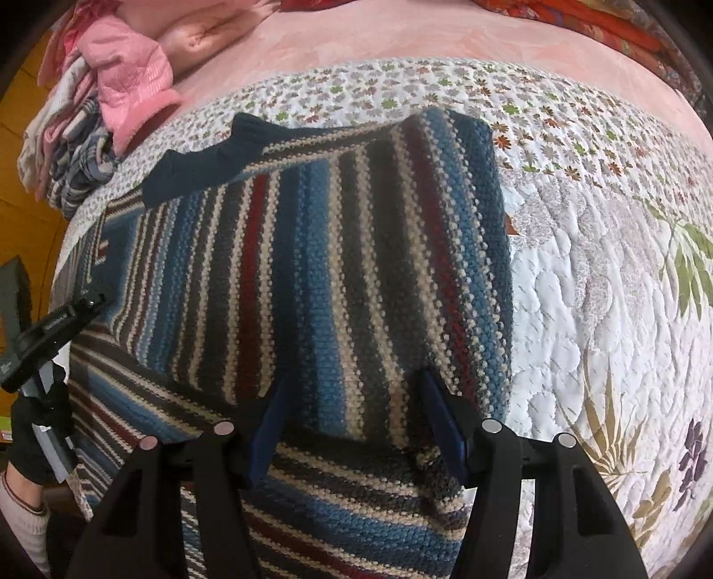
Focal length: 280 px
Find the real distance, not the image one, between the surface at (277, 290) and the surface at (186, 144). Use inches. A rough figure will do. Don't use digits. Ten inches
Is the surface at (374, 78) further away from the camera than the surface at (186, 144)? No
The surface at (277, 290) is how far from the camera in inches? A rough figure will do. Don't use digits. Six inches
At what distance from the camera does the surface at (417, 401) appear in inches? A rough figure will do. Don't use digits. Four inches
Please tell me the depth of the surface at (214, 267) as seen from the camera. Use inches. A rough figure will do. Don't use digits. Six inches
